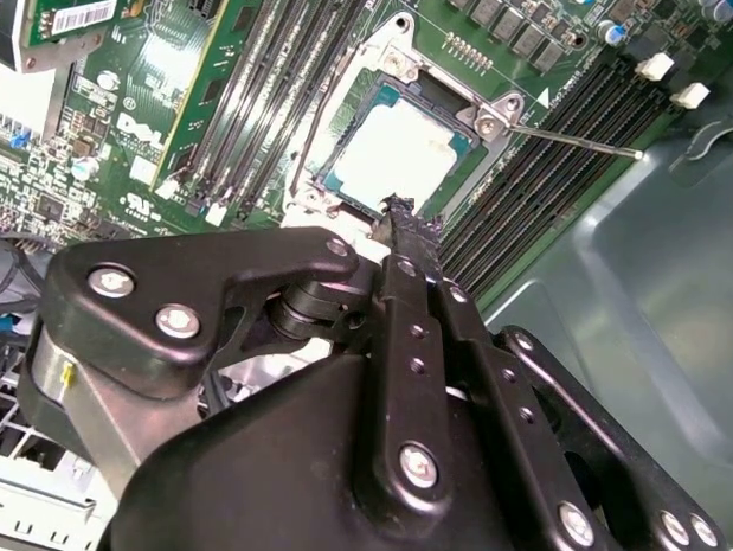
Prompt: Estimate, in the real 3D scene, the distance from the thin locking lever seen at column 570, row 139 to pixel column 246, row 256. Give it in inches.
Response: 6.1 inches.

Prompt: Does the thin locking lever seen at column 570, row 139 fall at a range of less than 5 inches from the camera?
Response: No.

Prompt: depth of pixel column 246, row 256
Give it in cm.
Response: 9.4 centimetres.

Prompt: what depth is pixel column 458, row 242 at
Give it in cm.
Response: 23.2 centimetres.

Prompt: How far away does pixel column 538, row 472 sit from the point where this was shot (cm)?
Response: 7.1 centimetres.

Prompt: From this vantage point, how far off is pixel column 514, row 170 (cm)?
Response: 21.1 centimetres.

